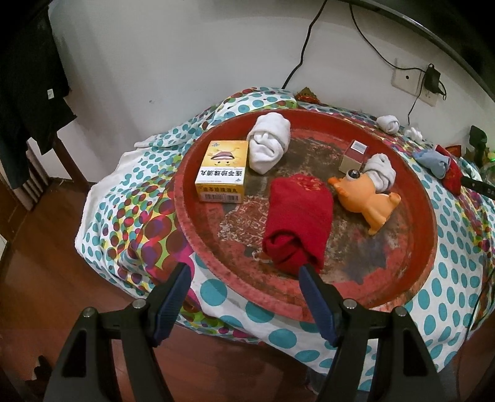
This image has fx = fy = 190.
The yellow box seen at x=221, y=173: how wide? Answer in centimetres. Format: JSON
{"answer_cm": 5.1}
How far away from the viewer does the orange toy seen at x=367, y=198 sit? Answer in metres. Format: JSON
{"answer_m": 0.162}
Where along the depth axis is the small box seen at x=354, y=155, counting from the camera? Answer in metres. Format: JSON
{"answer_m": 0.217}
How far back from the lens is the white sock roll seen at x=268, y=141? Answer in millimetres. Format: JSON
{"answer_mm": 214}
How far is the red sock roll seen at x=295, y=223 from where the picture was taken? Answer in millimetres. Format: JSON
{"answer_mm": 129}
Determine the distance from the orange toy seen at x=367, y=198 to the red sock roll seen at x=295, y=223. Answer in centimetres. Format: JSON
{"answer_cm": 9.6}
